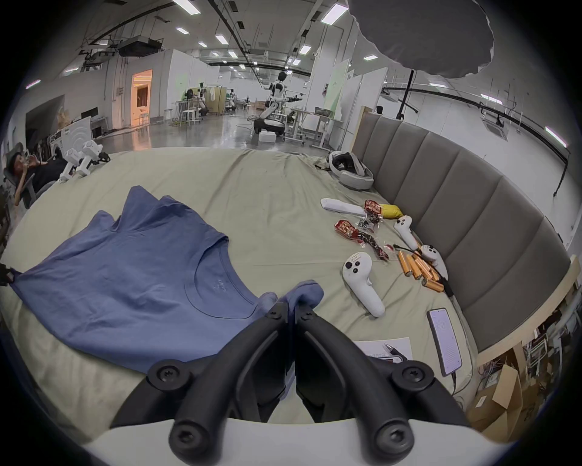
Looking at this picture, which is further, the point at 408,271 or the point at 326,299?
the point at 408,271

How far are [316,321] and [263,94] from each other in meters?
7.120

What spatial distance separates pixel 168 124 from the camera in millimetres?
3886

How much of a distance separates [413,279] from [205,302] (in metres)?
0.461

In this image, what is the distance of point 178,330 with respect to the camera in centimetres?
18.6

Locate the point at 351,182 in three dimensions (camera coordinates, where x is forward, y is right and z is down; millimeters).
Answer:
(651, 243, -205)

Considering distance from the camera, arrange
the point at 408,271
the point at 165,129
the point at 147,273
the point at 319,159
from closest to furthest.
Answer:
the point at 147,273 < the point at 408,271 < the point at 319,159 < the point at 165,129

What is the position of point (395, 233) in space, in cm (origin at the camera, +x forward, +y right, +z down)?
(49.2, 33.7, 0.1)

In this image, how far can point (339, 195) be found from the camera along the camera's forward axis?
0.599 m

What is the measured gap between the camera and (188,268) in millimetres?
267

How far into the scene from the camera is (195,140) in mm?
2812

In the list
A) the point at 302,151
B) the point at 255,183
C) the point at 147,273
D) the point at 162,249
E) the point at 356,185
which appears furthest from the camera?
the point at 302,151

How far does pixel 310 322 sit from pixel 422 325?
35.1cm

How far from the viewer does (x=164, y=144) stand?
252.4 centimetres

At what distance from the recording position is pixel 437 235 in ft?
1.346

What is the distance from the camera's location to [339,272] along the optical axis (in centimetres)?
33.7

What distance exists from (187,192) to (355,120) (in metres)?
3.087

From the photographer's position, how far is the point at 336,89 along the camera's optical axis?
273.3 cm

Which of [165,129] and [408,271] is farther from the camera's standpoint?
[165,129]

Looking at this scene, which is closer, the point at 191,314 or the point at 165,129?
the point at 191,314

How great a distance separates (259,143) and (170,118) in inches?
186.21

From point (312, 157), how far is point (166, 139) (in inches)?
149.21

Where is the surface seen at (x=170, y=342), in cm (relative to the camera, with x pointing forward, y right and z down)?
(16.7, -16.5, 14.8)
